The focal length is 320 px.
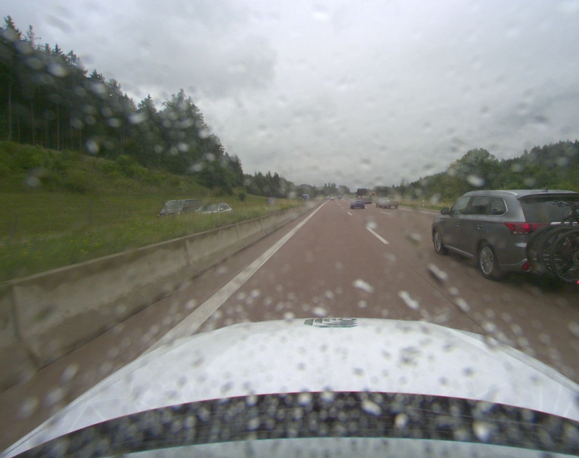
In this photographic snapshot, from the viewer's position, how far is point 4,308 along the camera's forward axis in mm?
3278

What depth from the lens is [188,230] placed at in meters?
7.45

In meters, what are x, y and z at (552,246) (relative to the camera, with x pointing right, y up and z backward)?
(3.40, -0.23, -3.82)

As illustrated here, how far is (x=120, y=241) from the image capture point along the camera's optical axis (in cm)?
538

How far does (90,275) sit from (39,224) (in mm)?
33543

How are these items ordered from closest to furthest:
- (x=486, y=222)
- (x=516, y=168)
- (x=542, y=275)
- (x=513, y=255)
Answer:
(x=542, y=275) → (x=513, y=255) → (x=486, y=222) → (x=516, y=168)

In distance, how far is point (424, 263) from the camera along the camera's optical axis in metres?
7.29

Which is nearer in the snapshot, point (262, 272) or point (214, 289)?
point (214, 289)

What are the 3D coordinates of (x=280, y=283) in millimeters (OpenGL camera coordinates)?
(-114, -961, -6045)

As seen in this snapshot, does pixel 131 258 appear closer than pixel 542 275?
No

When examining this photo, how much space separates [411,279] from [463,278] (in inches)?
39.0

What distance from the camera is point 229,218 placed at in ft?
32.9

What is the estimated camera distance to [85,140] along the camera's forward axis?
243 feet

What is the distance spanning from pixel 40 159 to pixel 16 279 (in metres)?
55.1

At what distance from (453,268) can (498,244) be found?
154cm

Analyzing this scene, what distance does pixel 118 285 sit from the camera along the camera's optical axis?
4752 millimetres

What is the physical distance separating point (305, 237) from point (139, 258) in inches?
320

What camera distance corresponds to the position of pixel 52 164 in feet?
170

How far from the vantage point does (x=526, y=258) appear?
14.5 feet

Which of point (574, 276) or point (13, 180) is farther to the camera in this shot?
point (13, 180)

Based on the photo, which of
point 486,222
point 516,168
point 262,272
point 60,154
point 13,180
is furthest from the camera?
point 516,168

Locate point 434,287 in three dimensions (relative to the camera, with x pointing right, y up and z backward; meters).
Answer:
(2.47, -0.97, -5.32)

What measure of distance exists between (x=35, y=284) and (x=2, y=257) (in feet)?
1.85
